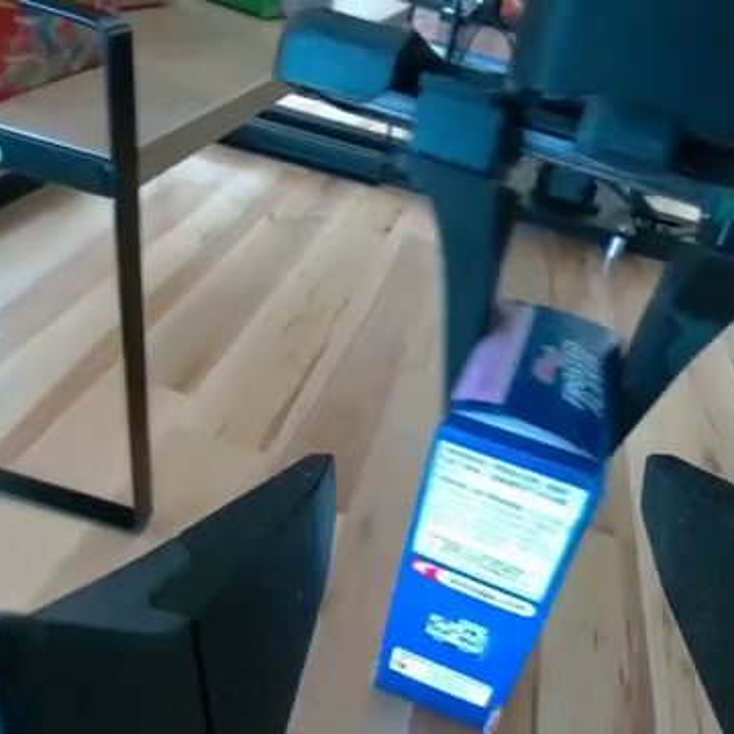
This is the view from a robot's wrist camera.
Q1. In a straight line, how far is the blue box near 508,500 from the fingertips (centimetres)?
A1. I'd put it at 5.9 cm.

